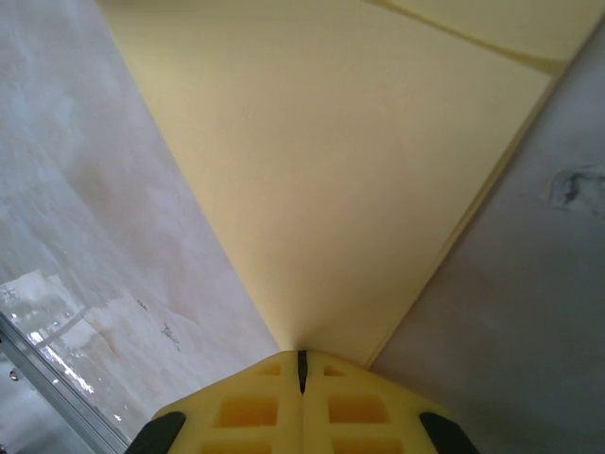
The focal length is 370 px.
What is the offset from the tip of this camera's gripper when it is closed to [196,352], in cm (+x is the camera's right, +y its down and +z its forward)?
(-3.7, 0.6, 3.2)

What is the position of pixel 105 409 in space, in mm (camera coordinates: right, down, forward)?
(-116, 104, 216)

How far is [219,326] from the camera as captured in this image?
11.1 cm

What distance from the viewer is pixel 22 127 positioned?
0.134 m

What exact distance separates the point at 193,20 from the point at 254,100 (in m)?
0.020

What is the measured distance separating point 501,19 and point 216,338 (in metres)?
0.105

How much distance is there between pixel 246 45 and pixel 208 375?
0.343 feet

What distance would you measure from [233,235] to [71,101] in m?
0.068

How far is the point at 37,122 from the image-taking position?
126 mm

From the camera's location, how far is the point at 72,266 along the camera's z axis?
0.159m

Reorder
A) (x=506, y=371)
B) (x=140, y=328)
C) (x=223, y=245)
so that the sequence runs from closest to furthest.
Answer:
(x=506, y=371)
(x=223, y=245)
(x=140, y=328)

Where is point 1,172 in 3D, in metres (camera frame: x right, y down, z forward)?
(-0.134, -0.026, 0.164)

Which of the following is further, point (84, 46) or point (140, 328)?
point (140, 328)

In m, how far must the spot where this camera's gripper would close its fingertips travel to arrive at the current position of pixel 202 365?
0.049

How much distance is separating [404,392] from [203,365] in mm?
80

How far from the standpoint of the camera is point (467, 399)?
0.234 ft

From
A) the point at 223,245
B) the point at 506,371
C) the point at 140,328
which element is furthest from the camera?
the point at 140,328

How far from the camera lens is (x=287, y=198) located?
3.00 inches

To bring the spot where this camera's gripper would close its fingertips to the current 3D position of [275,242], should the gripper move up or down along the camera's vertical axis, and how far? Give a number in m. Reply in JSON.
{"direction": "up", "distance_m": 0.033}

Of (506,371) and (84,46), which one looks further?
(84,46)

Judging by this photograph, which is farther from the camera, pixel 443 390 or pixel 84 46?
pixel 84 46

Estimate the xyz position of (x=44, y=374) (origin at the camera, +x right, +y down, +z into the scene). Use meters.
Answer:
(-0.189, 0.105, 0.270)

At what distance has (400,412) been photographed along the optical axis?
0.207 feet

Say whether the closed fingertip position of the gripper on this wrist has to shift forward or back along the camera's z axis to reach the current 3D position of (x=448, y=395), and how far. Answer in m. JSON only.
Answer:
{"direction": "back", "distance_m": 0.020}

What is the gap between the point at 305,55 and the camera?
0.203 ft

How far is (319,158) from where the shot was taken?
0.068 m

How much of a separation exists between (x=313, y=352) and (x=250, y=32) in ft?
0.226
